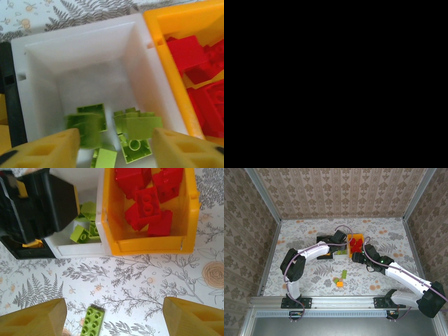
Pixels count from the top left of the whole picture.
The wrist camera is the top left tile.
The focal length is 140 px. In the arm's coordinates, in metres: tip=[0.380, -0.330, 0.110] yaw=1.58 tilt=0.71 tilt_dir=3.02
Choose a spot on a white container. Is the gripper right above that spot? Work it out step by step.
White container: at (88, 46)
Where the gripper would land: (109, 128)
Gap right in the picture ≈ -0.024 m
Gap up in the picture ≈ 0.083 m
Picture right, in the arm's axes = (cos(yaw), sin(yaw)) = (cos(1.58), sin(1.58)) = (-0.009, 1.000)
Picture up, in the arm's axes = (-sin(yaw), cos(yaw)) = (-1.000, -0.009)
Move = gap right × picture right + gap up × picture up = -0.024 × (-0.009, 1.000) + 0.083 × (-1.000, -0.009) = (-0.083, -0.025) m
New position = tip + move = (0.380, -0.330) + (-0.083, -0.025) = (0.297, -0.355) m
Length of the move = √((-0.083)² + (-0.025)²) = 0.087 m
Lined up (within 0.02 m)? 0.087 ≥ 0.02, so no
